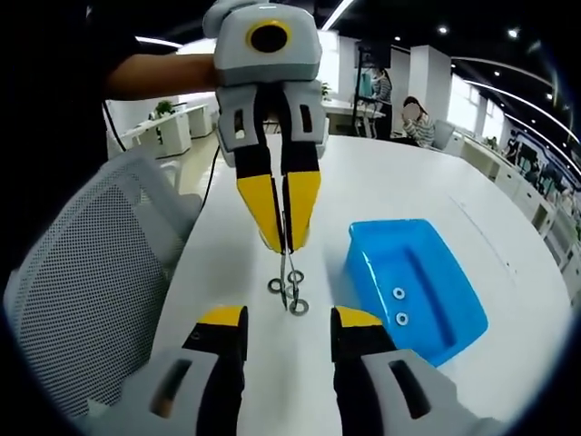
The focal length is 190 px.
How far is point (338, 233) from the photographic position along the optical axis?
0.880 feet

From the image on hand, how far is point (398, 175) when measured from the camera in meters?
0.436

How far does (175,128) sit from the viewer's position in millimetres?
2538

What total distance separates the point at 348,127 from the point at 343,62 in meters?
2.129

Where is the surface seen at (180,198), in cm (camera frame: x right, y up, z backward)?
(-18.1, 3.9, -27.3)

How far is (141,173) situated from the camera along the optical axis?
206 mm

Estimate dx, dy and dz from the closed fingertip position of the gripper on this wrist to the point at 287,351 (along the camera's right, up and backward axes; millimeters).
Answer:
(-8, -55, -21)

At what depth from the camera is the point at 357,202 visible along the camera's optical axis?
1.095 feet

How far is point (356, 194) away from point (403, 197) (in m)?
0.110

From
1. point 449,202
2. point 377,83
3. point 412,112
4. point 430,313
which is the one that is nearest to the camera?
point 430,313

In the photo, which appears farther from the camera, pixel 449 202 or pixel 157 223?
pixel 449 202

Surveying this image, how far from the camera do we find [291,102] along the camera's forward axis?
0.119 metres

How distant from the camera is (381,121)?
6.523 feet

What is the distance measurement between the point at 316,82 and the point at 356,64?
203.3cm

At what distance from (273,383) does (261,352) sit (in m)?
0.032

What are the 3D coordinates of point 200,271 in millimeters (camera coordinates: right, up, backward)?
(-113, -60, -212)

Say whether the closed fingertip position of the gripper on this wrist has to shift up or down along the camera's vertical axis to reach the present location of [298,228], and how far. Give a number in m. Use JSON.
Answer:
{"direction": "up", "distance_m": 0.058}

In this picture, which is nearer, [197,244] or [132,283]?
[132,283]

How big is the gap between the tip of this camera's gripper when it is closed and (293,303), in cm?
6.5

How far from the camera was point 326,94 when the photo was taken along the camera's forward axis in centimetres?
257.9

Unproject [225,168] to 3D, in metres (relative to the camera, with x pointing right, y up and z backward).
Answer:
(-0.163, 0.133, -0.440)

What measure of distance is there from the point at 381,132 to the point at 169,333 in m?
2.648

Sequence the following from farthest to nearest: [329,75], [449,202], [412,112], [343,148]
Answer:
[329,75]
[412,112]
[343,148]
[449,202]

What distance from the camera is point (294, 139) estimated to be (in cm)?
11.6

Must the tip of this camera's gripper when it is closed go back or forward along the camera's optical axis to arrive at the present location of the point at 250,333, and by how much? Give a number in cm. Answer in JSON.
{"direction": "forward", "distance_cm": 3.3}

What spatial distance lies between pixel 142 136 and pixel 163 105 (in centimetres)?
71.1

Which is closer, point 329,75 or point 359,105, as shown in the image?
point 359,105
